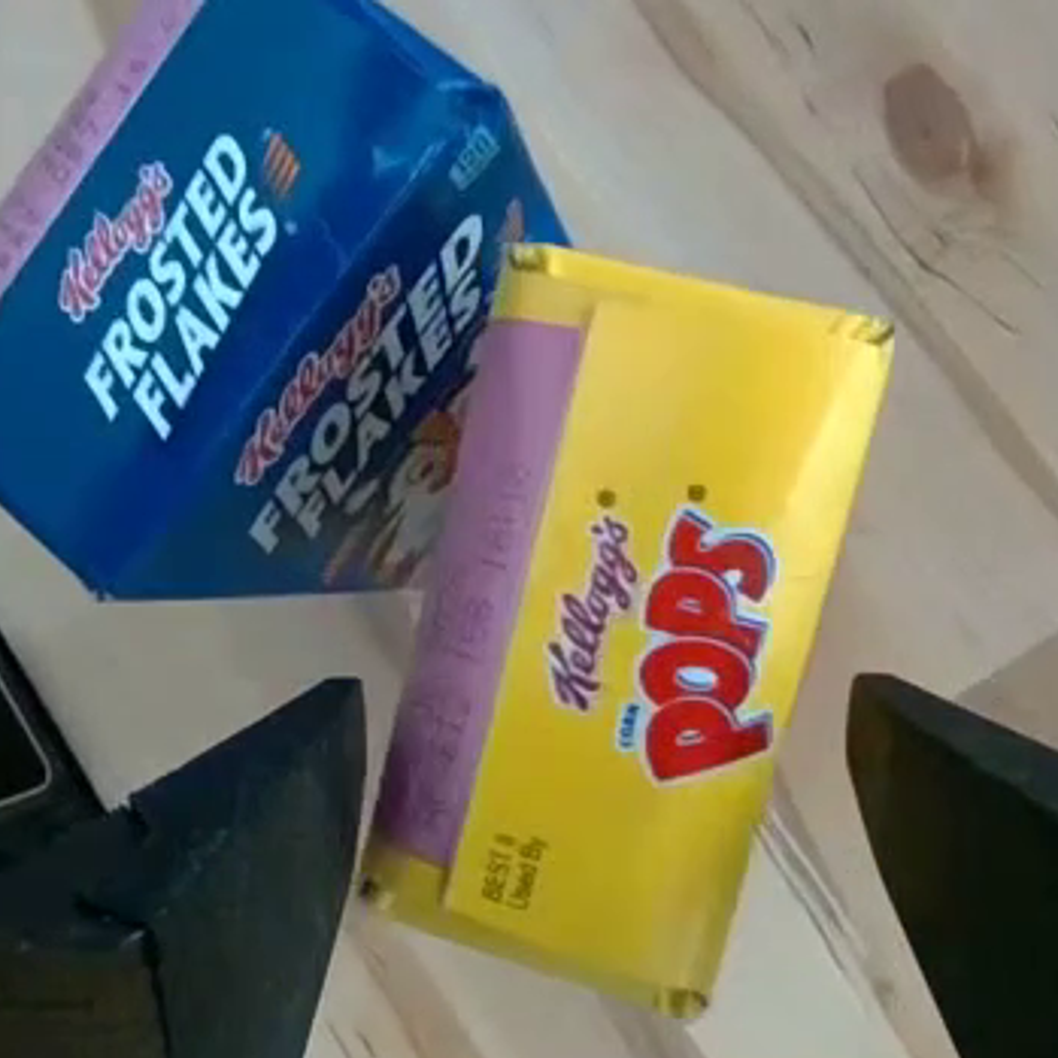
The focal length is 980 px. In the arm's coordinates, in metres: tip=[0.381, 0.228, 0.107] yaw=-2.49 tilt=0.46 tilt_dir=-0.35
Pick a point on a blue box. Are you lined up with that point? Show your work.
Blue box: at (219, 319)
Spot straight below the gripper: (619, 713)
Offset right in the picture ≈ -0.041 m
Offset up in the picture ≈ 0.042 m
Picture right, in the arm's axes = (cos(yaw), sin(yaw)) = (cos(-2.49), sin(-2.49)) = (-0.795, -0.606)
Picture up, in the arm's axes = (-sin(yaw), cos(yaw)) = (0.606, -0.795)
Move = offset right × picture right + offset up × picture up = -0.041 × (-0.795, -0.606) + 0.042 × (0.606, -0.795) = (0.058, -0.009) m
Goal = tip + move = (0.381, 0.228) + (0.058, -0.009) = (0.439, 0.219) m
Length of the move = √(0.058² + (-0.009)²) = 0.059 m
Lined up (within 0.02 m)? 0.059 ≥ 0.02, so no
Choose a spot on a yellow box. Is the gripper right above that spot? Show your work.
Yellow box: at (616, 619)
Spot straight below the gripper: (619, 713)
Offset right in the picture ≈ 0.002 m
Offset up in the picture ≈ 0.011 m
Picture right, in the arm's axes = (cos(yaw), sin(yaw)) = (cos(-2.49), sin(-2.49)) = (-0.795, -0.606)
Picture up, in the arm's axes = (-sin(yaw), cos(yaw)) = (0.606, -0.795)
Move = offset right × picture right + offset up × picture up = 0.002 × (-0.795, -0.606) + 0.011 × (0.606, -0.795) = (0.005, -0.010) m
Goal = tip + move = (0.381, 0.228) + (0.005, -0.010) = (0.386, 0.218) m
Length of the move = √(0.005² + (-0.010)²) = 0.011 m
Lined up (within 0.02 m)? 0.011 < 0.02, so yes
